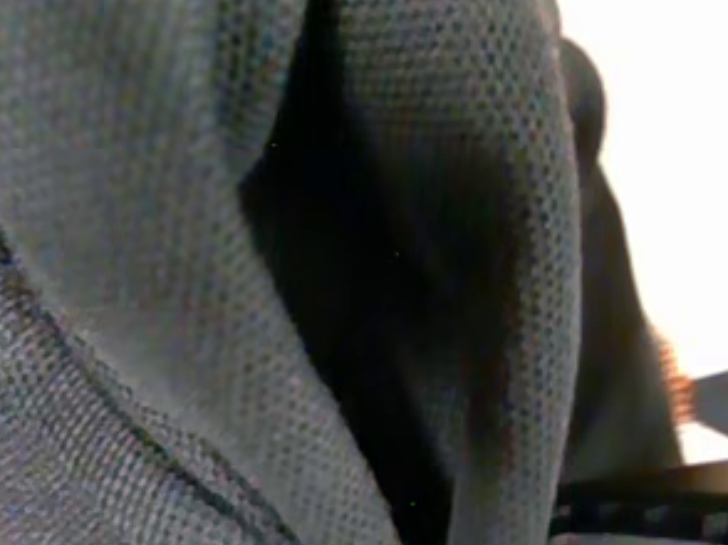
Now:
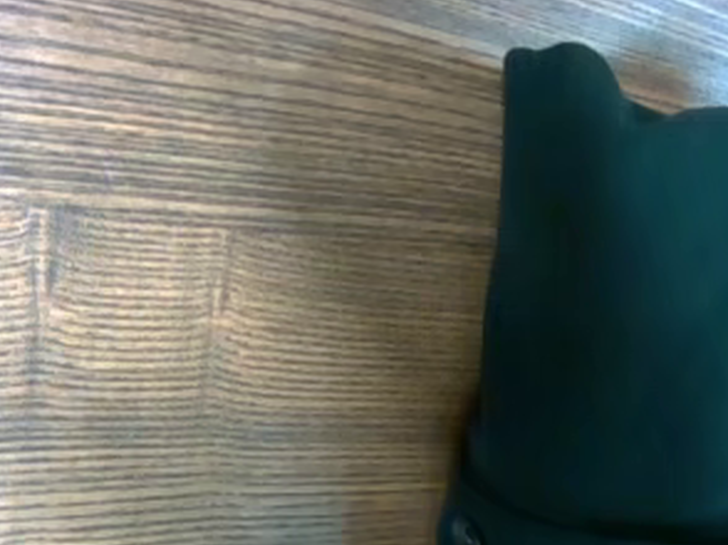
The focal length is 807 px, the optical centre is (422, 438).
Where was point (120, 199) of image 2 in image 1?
out of view
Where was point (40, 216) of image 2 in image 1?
out of view
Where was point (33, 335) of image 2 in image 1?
out of view
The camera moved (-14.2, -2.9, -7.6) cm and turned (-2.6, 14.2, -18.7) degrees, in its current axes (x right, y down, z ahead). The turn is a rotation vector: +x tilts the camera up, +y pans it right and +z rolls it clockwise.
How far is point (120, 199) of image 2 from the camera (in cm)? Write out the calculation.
Match in image 1: out of view, so can't triangulate
Estimated depth ≈ 16.3 cm
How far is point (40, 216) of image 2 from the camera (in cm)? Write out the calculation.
Match in image 1: out of view, so can't triangulate
Estimated depth ≈ 15.7 cm
